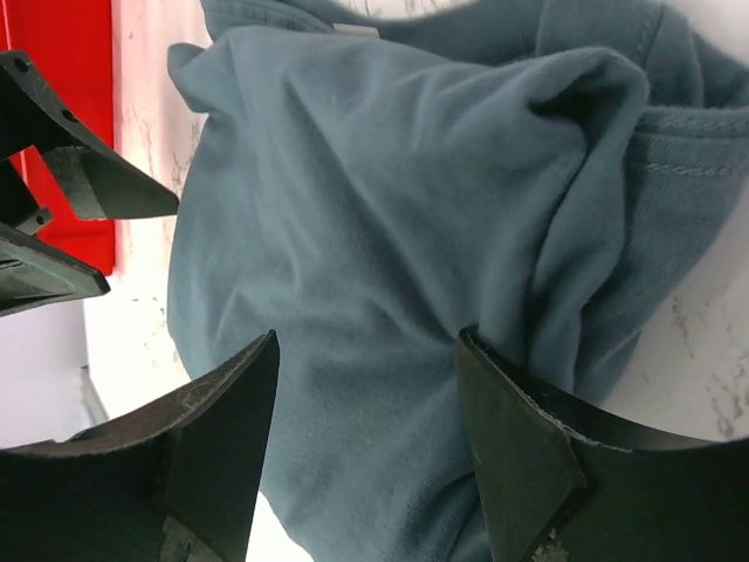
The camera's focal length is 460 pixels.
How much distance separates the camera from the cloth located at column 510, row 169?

4.1 inches

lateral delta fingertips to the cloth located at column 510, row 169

right: 1.3 inches

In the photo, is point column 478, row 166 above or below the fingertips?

above

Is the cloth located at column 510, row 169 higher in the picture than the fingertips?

yes

